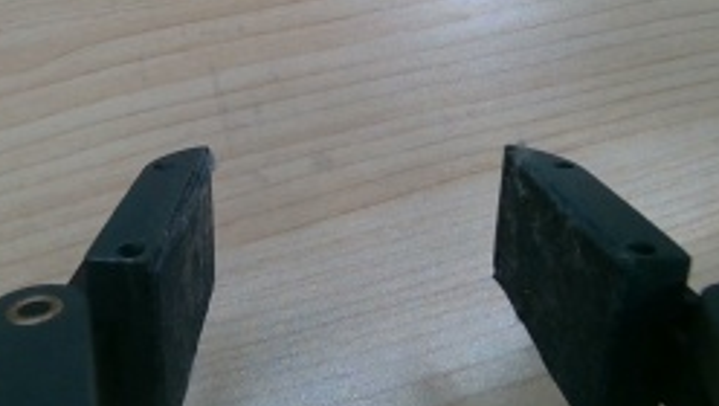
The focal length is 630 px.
Along the camera's viewing axis, point (131, 317) is 70 mm out.
Of point (430, 358) and point (529, 76), the shallower in depth is point (430, 358).
The picture puts point (10, 297) at a depth of 65 mm.
The camera is separated from point (578, 13) by 199 mm.
A straight line from point (529, 76) to point (297, 387) would be 109 mm long.
The depth of point (387, 56) is 181 mm.
Measured from the camera, point (297, 387) is 128 mm away.
